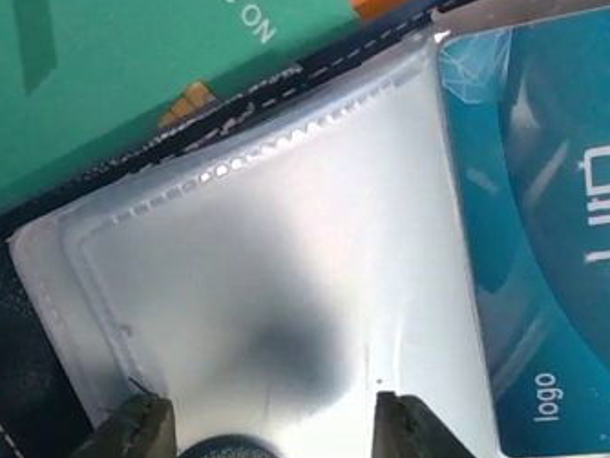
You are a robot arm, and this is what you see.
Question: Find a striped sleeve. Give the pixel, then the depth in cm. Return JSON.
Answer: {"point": null, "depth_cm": null}

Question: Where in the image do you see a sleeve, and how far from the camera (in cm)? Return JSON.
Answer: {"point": [274, 278], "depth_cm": 10.0}

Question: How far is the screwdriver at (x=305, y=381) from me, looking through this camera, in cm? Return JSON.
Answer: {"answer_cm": null}

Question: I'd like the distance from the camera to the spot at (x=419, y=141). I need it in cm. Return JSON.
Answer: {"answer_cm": 10.4}

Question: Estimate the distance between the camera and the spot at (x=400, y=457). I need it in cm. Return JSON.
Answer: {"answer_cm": 8.3}

